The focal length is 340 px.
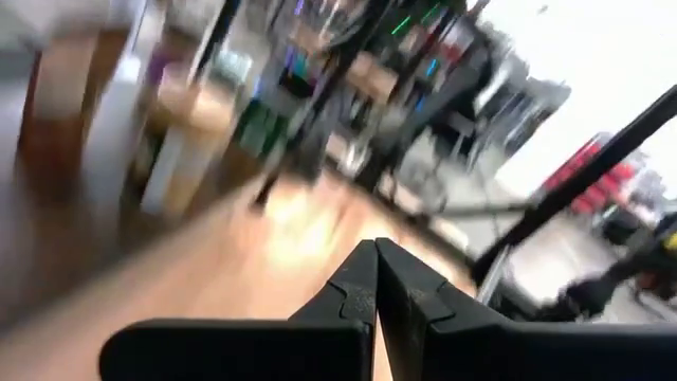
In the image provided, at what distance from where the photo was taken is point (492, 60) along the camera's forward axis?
740mm

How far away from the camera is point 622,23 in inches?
137.68

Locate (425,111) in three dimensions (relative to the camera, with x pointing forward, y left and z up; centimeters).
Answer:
(79.9, -19.9, 19.1)

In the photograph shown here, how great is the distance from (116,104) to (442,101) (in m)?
0.65

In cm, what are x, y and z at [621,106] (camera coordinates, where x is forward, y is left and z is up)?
(376.2, -311.8, 96.5)

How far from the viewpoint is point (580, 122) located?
395.1 centimetres

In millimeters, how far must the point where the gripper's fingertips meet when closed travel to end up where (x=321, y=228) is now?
535

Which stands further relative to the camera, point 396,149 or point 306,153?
point 396,149

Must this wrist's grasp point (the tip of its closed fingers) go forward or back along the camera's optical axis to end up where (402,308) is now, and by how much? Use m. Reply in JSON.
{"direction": "back", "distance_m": 0.038}

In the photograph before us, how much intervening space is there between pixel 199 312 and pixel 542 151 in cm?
466.0

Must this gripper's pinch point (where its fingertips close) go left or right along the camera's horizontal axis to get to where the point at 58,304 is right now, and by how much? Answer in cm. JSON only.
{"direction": "left", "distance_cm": 27.1}

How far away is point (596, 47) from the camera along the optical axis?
363.9 cm

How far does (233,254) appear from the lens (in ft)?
1.56

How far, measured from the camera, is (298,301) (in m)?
0.48

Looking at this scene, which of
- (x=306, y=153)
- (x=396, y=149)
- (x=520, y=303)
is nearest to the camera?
(x=306, y=153)

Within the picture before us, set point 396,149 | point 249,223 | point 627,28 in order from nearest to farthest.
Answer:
point 249,223 → point 396,149 → point 627,28

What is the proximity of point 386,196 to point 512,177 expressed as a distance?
4.05 meters

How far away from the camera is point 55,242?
13.88 inches

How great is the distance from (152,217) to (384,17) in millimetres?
442

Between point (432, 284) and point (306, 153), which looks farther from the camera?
point (306, 153)

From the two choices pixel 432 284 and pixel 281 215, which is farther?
pixel 281 215

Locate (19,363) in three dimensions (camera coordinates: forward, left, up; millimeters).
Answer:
(270, 254, -135)

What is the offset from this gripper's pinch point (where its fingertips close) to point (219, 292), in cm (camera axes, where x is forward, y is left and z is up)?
(30.8, 15.8, -10.2)

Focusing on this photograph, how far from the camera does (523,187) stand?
436.9 cm

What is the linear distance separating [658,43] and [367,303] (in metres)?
4.97

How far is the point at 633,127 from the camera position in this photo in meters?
0.66

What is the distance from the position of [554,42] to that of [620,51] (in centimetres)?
63.7
